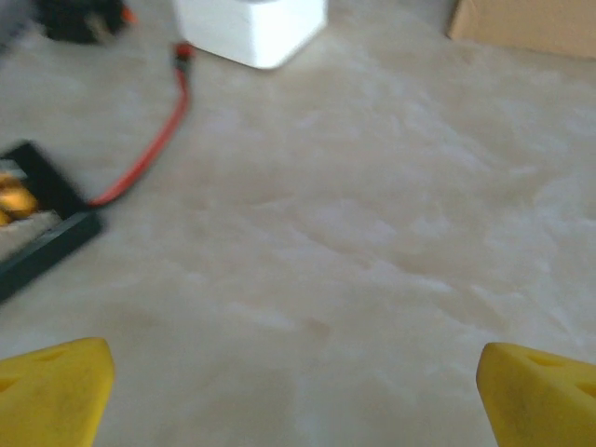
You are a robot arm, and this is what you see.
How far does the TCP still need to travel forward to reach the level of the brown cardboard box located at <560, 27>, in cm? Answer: I'd say 19.3cm.
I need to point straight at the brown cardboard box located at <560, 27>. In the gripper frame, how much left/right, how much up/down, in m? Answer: Move the gripper 0.167m to the right and 0.084m up.
